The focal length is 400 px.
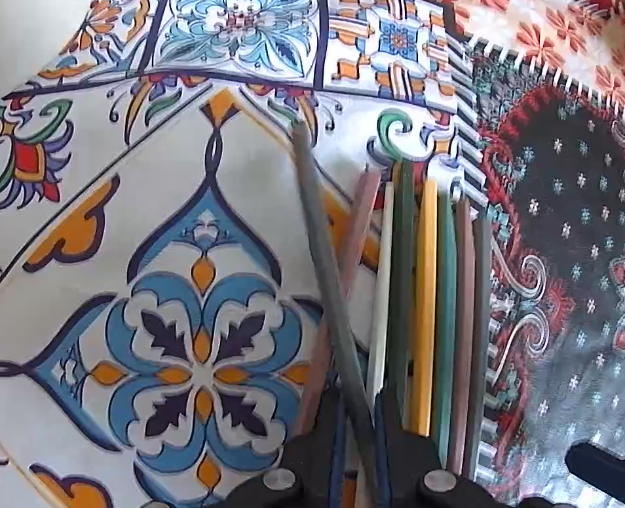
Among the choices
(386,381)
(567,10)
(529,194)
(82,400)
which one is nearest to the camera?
(82,400)

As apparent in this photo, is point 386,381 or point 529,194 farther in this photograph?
point 529,194

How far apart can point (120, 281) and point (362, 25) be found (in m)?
0.140

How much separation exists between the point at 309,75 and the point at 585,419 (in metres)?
0.194

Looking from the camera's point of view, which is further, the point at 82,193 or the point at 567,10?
the point at 567,10

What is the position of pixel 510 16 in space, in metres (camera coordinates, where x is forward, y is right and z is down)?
(0.187, 0.109, -0.145)

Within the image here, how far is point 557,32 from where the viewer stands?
19.8cm

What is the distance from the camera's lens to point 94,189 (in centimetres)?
12.0

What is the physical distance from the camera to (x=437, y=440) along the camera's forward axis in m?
0.123

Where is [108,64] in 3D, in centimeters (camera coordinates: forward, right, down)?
(13.0, -8.1, -7.5)

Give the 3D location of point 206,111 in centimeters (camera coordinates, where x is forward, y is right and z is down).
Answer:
(13.5, -3.9, -5.1)

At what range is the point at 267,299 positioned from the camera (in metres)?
0.126

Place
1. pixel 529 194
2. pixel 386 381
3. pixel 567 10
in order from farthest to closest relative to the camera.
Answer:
pixel 567 10, pixel 529 194, pixel 386 381

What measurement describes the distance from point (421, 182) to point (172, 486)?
0.138m

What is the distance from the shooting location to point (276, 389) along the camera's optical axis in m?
0.120

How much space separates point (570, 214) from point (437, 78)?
0.297 ft

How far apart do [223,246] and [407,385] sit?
0.250 feet

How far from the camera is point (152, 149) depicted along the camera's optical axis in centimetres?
12.7

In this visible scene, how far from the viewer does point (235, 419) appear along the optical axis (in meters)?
0.116

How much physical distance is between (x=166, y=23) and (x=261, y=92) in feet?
0.179

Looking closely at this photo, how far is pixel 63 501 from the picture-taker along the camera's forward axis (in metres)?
0.096

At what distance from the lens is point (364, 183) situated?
14.1 cm
